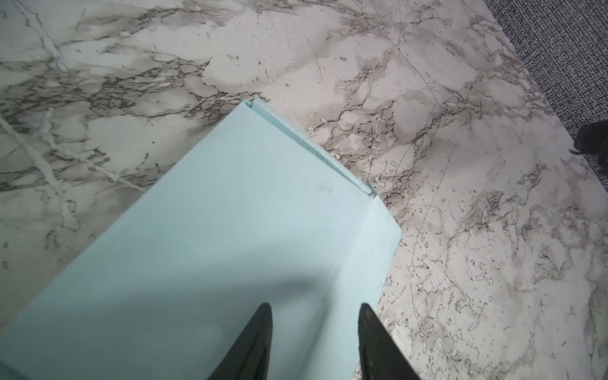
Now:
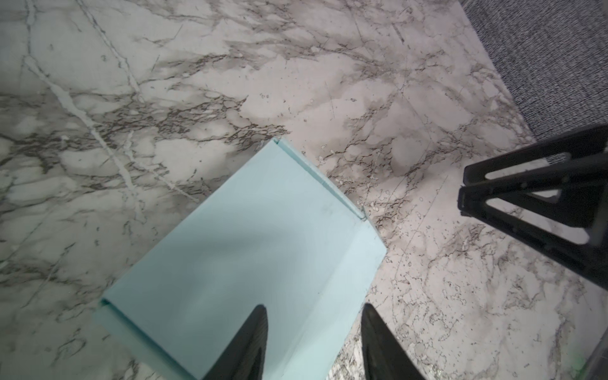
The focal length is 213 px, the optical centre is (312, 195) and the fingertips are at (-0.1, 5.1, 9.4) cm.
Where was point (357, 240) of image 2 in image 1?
[367, 222]
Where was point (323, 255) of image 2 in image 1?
[324, 247]
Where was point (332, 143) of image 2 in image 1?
[322, 111]
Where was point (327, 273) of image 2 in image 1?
[332, 270]
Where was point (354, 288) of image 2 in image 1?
[367, 283]
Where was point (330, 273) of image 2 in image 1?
[335, 269]
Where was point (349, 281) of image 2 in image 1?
[361, 276]
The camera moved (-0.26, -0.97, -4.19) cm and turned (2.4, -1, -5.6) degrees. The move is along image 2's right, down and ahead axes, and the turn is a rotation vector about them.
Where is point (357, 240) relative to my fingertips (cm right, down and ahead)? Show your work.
Match in image 1: (367, 222)
Lens distortion: small
Corrected for the turn = (367, 222) rotated by (-2.4, 1, 5.6) degrees = (368, 237)
Parallax in x = 368 − 357 = 11 px
Pixels from centre = 368 − 312 = 56 px
Depth = (focal length × move right − pixels from centre × move ahead) / parallax = (213 × (-0.26) − 56 × (-4.19)) / 11 = (-55.38 − (-234.64)) / 11 = 179.26 / 11 = 16.3 cm
Right of the camera ≈ 3.4 cm
Down from the camera ≈ 3.2 cm
Offset = (right, down, depth) − fingertips = (3.4, 3.2, 16.3) − (-0.1, 5.1, 9.4) = (3.5, -1.9, 6.9) cm
If I closed now, would that point be between the fingertips? no
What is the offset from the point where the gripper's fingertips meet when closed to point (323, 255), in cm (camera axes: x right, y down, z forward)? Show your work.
Match in image 1: (324, 247)
Lens distortion: small
Corrected for the turn = (324, 247) rotated by (-2.4, 1, 5.6) degrees = (322, 258)
Parallax in y = 258 − 255 = 3 px, too small to triangulate
Estimated depth ≈ 15.9 cm
Right of the camera ≈ 0.8 cm
Down from the camera ≈ 4.2 cm
Offset = (right, down, depth) − fingertips = (0.8, 4.2, 15.9) − (-0.1, 5.1, 9.4) = (0.9, -0.9, 6.5) cm
If I closed now, would that point be between the fingertips? no
